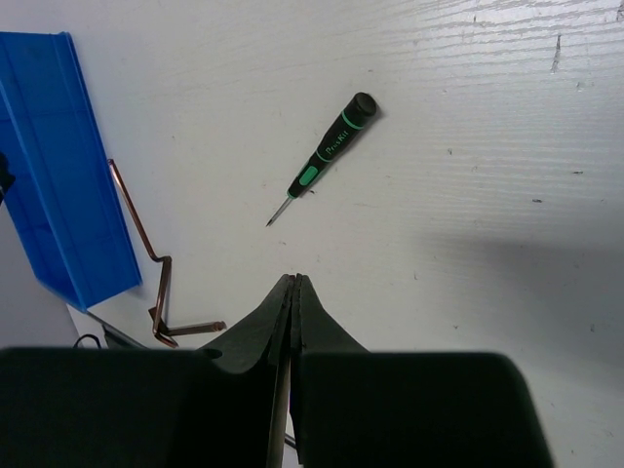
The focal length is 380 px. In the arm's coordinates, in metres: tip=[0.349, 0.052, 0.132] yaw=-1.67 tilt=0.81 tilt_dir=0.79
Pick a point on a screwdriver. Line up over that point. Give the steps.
Screwdriver: at (358, 112)
Going straight down, the gripper lands at: (426, 205)
Gap right in the picture ~ -0.040 m
Gap up in the picture ~ 0.053 m
Picture right, in the arm's axes = (cos(yaw), sin(yaw)) = (cos(-1.67), sin(-1.67)) = (-0.099, -0.995)
Picture up, in the arm's axes = (-sin(yaw), cos(yaw)) = (0.995, -0.099)
Move = gap right * picture right + gap up * picture up = -0.040 * (-0.099, -0.995) + 0.053 * (0.995, -0.099) = (0.057, 0.035) m
Goal = tip + move = (0.349, 0.052) + (0.057, 0.035) = (0.406, 0.087) m
Distance to move = sqrt(0.057**2 + 0.035**2) = 0.067 m
Lined up before moving (within 0.02 m)? 0.067 >= 0.02, so no
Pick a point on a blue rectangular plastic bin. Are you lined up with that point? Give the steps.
Blue rectangular plastic bin: at (61, 200)
Going straight down, the gripper lands at: (426, 205)
Gap right in the picture ~ -0.424 m
Gap up in the picture ~ -0.068 m
Picture right, in the arm's axes = (cos(yaw), sin(yaw)) = (cos(-1.67), sin(-1.67)) = (-0.099, -0.995)
Picture up, in the arm's axes = (-sin(yaw), cos(yaw)) = (0.995, -0.099)
Move = gap right * picture right + gap up * picture up = -0.424 * (-0.099, -0.995) + (-0.068) * (0.995, -0.099) = (-0.026, 0.429) m
Goal = tip + move = (0.349, 0.052) + (-0.026, 0.429) = (0.323, 0.481) m
Distance to move = sqrt((-0.026)**2 + 0.429**2) = 0.430 m
Lined up (within 0.02 m)? 0.430 >= 0.02, so no
